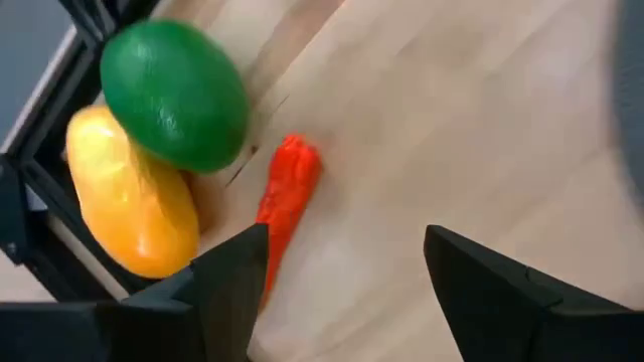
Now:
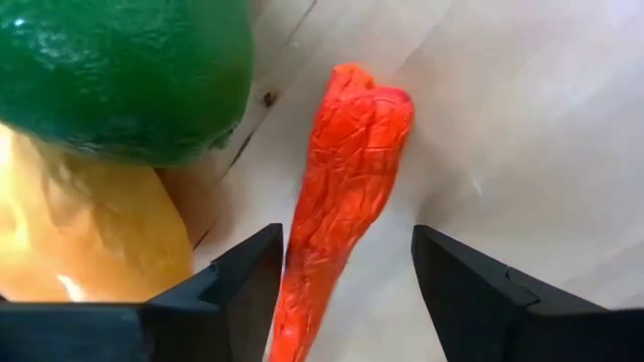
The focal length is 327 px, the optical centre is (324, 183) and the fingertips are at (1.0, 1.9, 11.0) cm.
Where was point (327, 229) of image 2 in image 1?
[274, 213]
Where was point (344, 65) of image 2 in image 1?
[289, 136]
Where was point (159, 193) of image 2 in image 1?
[188, 197]
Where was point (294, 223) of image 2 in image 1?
[259, 212]
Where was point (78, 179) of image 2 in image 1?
[153, 179]
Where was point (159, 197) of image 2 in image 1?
[188, 196]
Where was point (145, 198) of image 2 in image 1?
[182, 195]
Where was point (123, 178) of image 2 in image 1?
[173, 182]
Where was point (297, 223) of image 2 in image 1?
[261, 212]
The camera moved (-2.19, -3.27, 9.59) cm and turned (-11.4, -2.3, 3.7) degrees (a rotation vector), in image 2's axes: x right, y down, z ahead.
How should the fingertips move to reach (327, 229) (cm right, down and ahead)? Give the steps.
In image 1: (274, 213)
Lens distortion: small
Corrected for the turn = (274, 213) rotated by (11.4, 2.3, -3.7) degrees = (287, 151)
Parallax in y = 151 - 229 = -78 px
Pixels from centre = 151 - 183 = -32 px
Depth = (focal length * move down - pixels from centre * move ahead) / parallax = (327 * (-3.27) - (-32) * 9.59) / (-78) = (-1069.29 - (-306.88)) / (-78) = -762.41 / (-78) = 9.8 cm
Right of the camera = (x - centre x) * depth / focal length = (327 - 324) * 9.8 / 327 = 0.1 cm
Down from the camera = (y - centre y) * depth / focal length = (229 - 183) * 9.8 / 327 = 1.4 cm
Offset = (right, down, depth) - fingertips = (0.1, 1.4, 9.8) - (1.0, 1.9, 11.0) = (-0.9, -0.5, -1.2) cm
Between the fingers? yes
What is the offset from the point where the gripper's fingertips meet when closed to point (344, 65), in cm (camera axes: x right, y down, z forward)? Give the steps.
In image 1: (289, 136)
Lens distortion: small
Corrected for the turn = (289, 136) rotated by (11.4, 2.3, -3.7) degrees = (296, 69)
Parallax in x = 296 - 344 = -48 px
Pixels from centre = 296 - 324 = -28 px
Depth = (focal length * move right - pixels from centre * move ahead) / parallax = (327 * (-2.19) - (-28) * 9.59) / (-48) = (-716.13 - (-268.52)) / (-48) = -447.61 / (-48) = 9.3 cm
Right of the camera = (x - centre x) * depth / focal length = (344 - 324) * 9.3 / 327 = 0.6 cm
Down from the camera = (y - centre y) * depth / focal length = (65 - 183) * 9.3 / 327 = -3.4 cm
Offset = (right, down, depth) - fingertips = (0.6, -3.4, 9.3) - (1.0, 1.9, 11.0) = (-0.4, -5.3, -1.7) cm
Between the fingers? no
